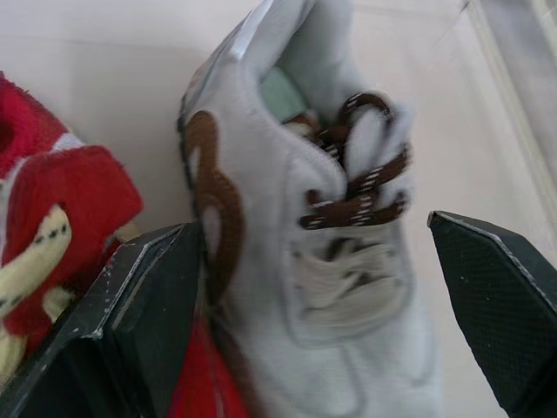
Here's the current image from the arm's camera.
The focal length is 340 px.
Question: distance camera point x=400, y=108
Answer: 10.4cm.

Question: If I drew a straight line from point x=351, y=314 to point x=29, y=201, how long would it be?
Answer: 8.4cm.

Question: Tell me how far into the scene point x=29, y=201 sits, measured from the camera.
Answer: 6.3cm.

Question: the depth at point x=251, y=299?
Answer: 9.9cm.

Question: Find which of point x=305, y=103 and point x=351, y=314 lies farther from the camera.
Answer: Point x=305, y=103.

